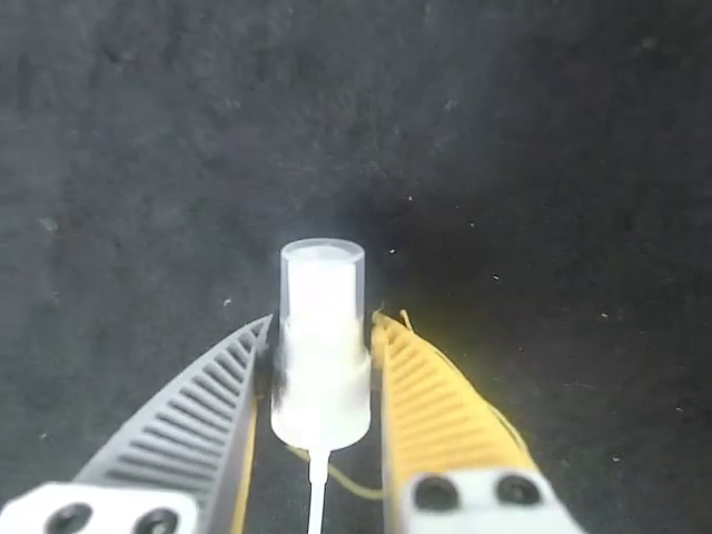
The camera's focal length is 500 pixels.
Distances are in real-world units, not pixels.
What distance is there between the spot at pixel (537, 505) and the spot at pixel (152, 488)? No need to be exact.
6 cm
From the camera, how far is the spot at pixel (166, 47)? No need to be exact.
10 cm
Please tell me whether the spot at pixel (152, 488) or the spot at pixel (267, 353) is farther from the camera.
the spot at pixel (267, 353)
What distance separates the spot at pixel (223, 314) from the camera? No need to be exact.
13 cm
Which is more close to camera, the spot at pixel (537, 505) or the spot at pixel (676, 413)?
the spot at pixel (537, 505)
Tell me how far into the scene the spot at pixel (132, 365) sits, measured from the camera. No need to be exact.
14 cm
Estimate the distance that separates the spot at pixel (676, 413) and the spot at pixel (267, 353). No need to be exact.
13 cm
How far apart are the spot at pixel (132, 365) and the spot at pixel (166, 47) in real space, point to point? No need to be exact.
8 cm
